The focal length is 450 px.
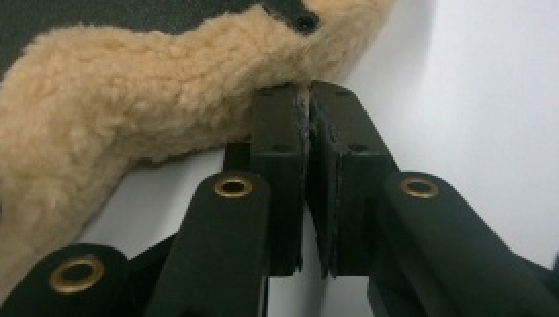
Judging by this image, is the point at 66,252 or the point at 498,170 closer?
the point at 66,252

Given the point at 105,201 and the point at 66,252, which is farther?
the point at 105,201

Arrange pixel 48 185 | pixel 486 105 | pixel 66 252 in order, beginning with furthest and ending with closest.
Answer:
pixel 486 105 > pixel 48 185 > pixel 66 252

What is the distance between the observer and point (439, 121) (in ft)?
0.39

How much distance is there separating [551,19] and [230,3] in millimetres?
97

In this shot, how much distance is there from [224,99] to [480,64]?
0.08 meters

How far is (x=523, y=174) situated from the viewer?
112 mm

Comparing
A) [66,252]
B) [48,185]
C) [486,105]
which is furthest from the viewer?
[486,105]

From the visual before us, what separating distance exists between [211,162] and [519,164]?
0.253 feet

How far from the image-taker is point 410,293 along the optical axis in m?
0.07

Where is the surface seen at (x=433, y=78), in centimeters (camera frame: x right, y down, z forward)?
(4.3, -2.2, 12.3)

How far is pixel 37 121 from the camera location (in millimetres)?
95

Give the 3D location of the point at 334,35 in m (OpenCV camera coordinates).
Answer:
(0.012, -0.028, 0.099)

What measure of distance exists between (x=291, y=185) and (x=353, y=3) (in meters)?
0.05

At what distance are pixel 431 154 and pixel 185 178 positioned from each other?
0.06 m

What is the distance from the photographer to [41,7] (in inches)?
4.22

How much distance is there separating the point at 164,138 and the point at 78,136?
19mm

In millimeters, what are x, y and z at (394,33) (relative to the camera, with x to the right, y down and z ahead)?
(34, -37, 129)

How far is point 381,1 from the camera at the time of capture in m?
0.10

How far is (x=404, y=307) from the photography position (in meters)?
0.07

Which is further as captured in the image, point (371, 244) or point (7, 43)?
point (7, 43)

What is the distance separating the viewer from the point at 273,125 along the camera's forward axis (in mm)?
83

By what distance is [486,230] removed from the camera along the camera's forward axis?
0.06 metres
